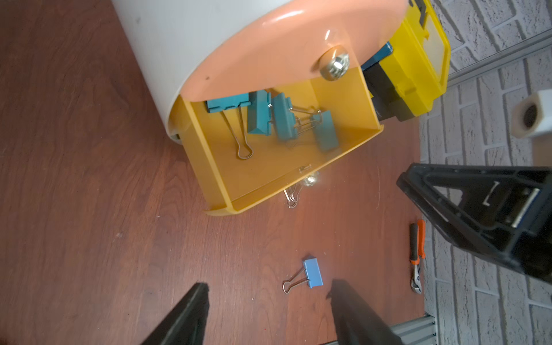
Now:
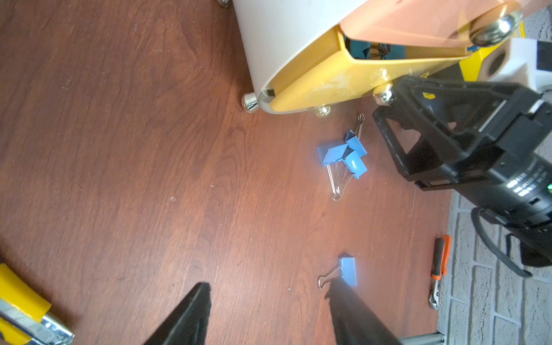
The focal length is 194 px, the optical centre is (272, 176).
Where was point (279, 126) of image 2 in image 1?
hidden
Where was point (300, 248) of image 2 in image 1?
[259, 258]
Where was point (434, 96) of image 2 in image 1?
moved
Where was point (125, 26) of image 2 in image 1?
[54, 91]
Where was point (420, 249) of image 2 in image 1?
[393, 238]
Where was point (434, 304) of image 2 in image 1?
[416, 288]
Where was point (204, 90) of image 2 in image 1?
[139, 132]
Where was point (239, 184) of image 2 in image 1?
[186, 210]
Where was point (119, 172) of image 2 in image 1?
[62, 221]
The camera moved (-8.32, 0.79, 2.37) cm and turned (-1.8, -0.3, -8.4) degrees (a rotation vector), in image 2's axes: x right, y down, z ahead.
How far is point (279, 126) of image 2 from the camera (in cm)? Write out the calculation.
Same point in image 1: hidden, so can't triangulate
Estimated depth ≈ 29.0 cm
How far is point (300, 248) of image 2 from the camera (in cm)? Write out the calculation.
Same point in image 1: (259, 258)
Lens distortion: small
Without the rotation = (259, 258) rotated by (1.8, 0.3, 8.4) degrees = (249, 248)
Shift in x = 249 - 300 = -51 px
Pixels from centre = 249 - 272 = -23 px
Depth = (focal length × move right - pixels from centre × move ahead) / shift = (194 × (-8.32) - (-23) × 2.37) / (-51) = (-1614.08 - (-54.51)) / (-51) = -1559.57 / (-51) = 30.6 cm
